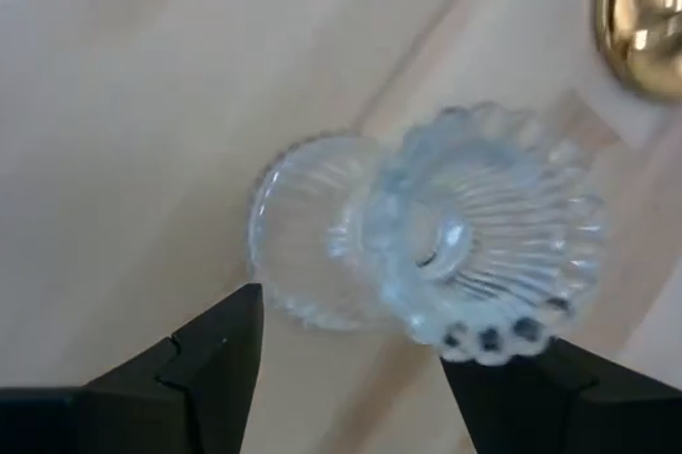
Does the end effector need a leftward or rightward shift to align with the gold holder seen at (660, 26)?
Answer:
right
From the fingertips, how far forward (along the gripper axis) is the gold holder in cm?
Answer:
9.8
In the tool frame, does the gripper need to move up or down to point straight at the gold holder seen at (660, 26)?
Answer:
up
